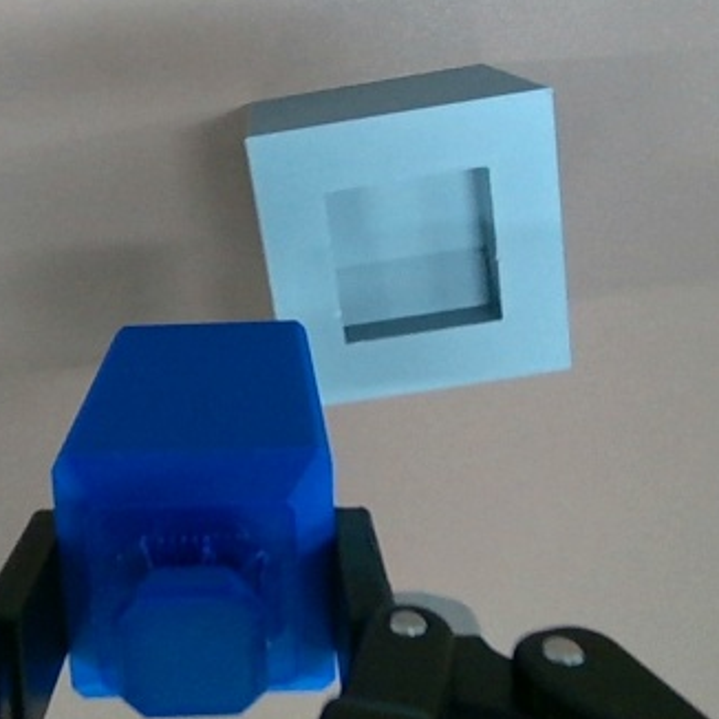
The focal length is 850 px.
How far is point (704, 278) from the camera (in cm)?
34.6
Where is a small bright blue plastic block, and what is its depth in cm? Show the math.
Location: (195, 479)
Endpoints: (58, 526), (333, 512)
Size in pixels = sqrt((333 - 58)**2 + (526 - 512)**2) = 275 px
Real size ~ 4.7 cm
Distance = focal length * real size / size in pixels = 850 * 4.7 / 275 = 14.5 cm
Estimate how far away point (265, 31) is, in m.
0.319
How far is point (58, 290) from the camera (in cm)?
34.8
